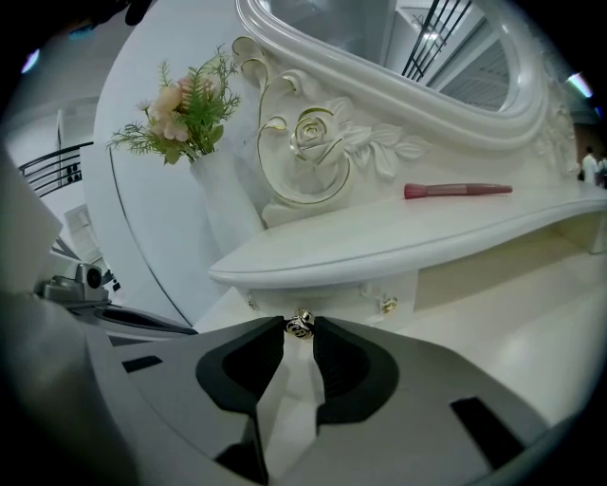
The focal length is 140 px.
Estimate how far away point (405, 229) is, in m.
0.077
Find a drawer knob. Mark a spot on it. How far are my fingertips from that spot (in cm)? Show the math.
Where the fingertips would meet: pixel (292, 313), depth ~ 10.7 cm
Drawer knob: pixel (301, 324), depth ~ 8.2 cm
Ahead = object depth - fingertip depth = 8.2 - 10.7 = -2.5 cm
Right of the fingertips ~ 0.7 cm
Down from the fingertips ~ -0.5 cm
Distance = sqrt(ahead**2 + right**2 + down**2) = sqrt((-2.5)**2 + 0.7**2 + (-0.5)**2) = 2.6 cm
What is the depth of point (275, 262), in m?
0.096
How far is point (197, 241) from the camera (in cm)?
36.9
